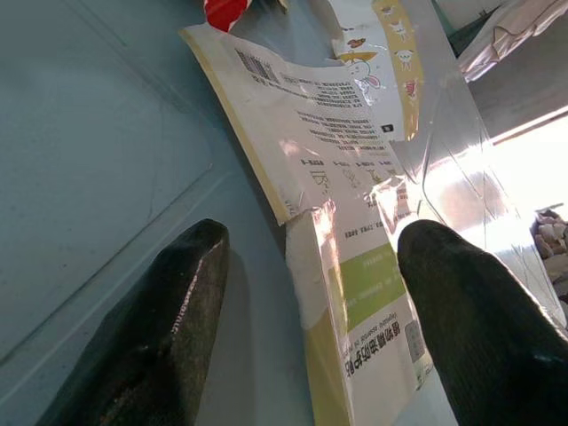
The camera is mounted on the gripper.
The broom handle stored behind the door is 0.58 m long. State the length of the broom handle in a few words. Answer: 0.58 m
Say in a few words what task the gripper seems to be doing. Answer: Picking up an empty wrapper
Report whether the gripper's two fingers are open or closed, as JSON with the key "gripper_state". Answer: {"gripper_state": "open"}
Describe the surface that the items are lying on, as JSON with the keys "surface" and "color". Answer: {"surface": "smooth flat surface", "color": "blue-grey"}
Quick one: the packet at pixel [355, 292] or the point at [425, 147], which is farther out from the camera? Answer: I think the point at [425, 147].
